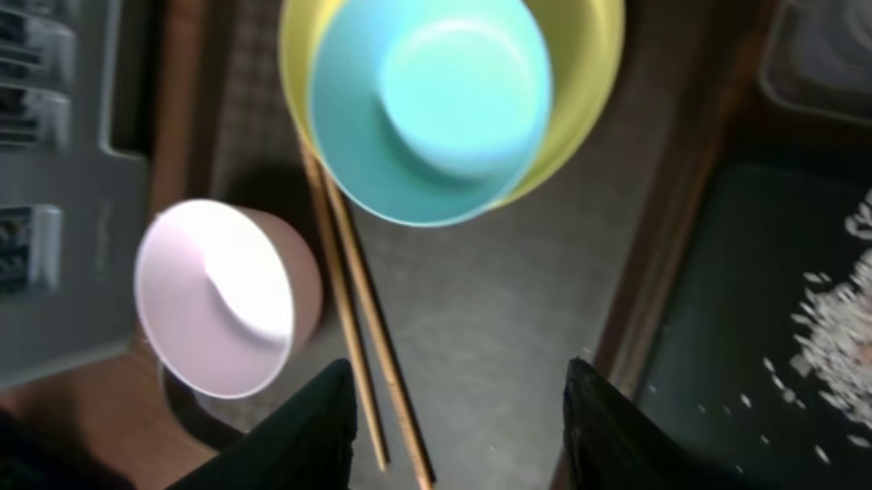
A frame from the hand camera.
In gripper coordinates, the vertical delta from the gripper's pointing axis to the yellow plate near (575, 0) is 3.1 inches up.
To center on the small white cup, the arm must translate left.
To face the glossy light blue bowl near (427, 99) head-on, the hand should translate 0.6 inches left and 1.1 inches up.
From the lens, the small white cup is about 12.9 inches away.
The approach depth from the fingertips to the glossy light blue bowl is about 7.7 inches.
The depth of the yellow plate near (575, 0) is 9.0 inches.
